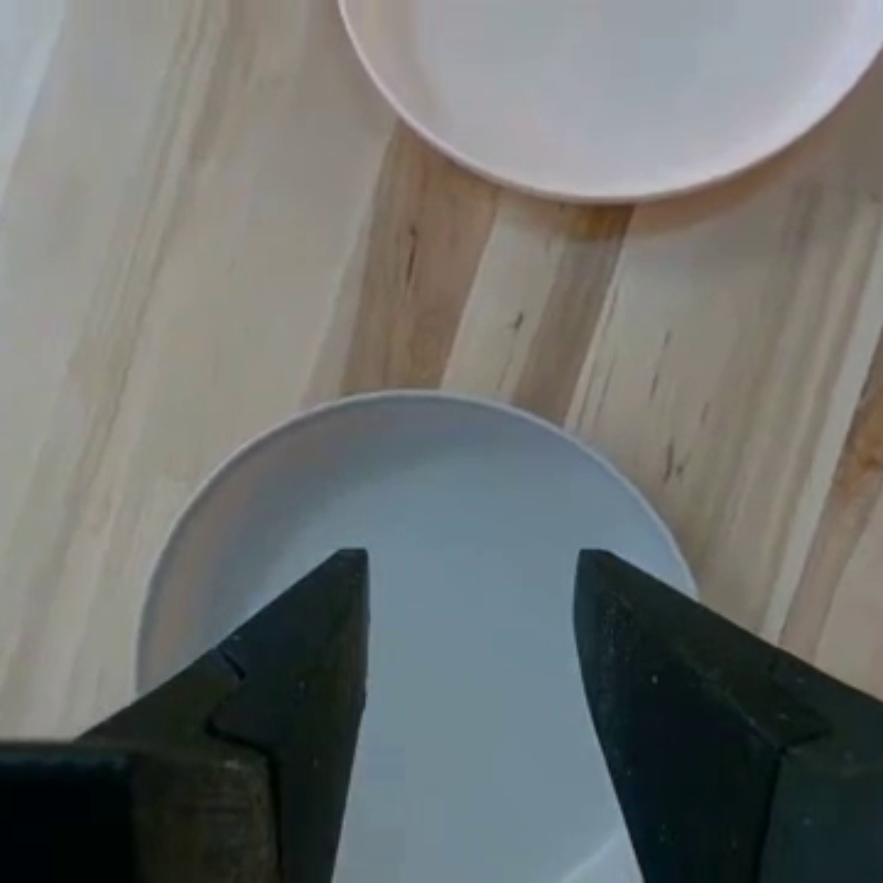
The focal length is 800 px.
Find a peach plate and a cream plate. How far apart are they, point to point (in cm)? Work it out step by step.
Peach plate: at (626, 89), depth ≈ 26.9 cm
Cream plate: at (430, 513), depth ≈ 27.2 cm
Offset across the image ≈ 15.9 cm
Depth offset = 27.2 − 26.9 = 0.3 cm
Distance = √(offset across the image² + depth offset²) = √(15.9² + 0.3²) = 15.9 cm
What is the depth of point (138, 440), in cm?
28.8
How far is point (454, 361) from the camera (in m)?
0.275
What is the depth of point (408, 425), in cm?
26.4
